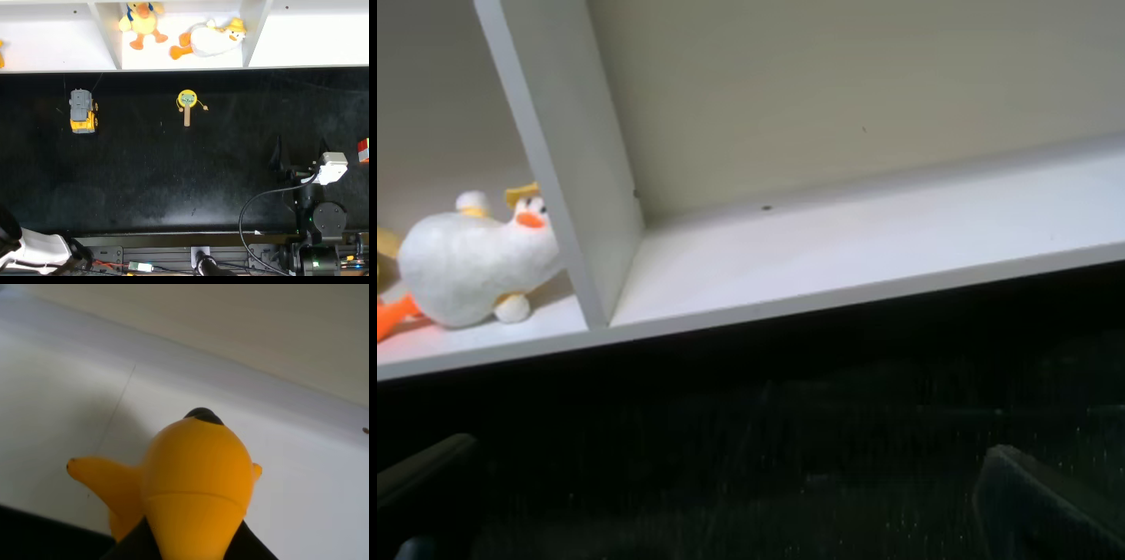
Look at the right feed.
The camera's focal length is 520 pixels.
Operator: For alignment with the white duck plush at <468, 269>, would you move the gripper left or right? Answer in JSON.
Robot: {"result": "left"}
Operator: How far ahead along the tool axis is the white divider at <569, 158> from the TCP, in centimeters? Answer in JSON.
Robot: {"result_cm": 22.6}
Operator: After going 39 cm forward, am I still short of the white duck plush at <468, 269>? Answer in JSON.
Robot: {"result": false}
Operator: lateral delta fingertips to the white divider at <569, 158>
Report lengths in centimeters. Answer in JSON. Positive means right.
Robot: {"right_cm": -9.9}
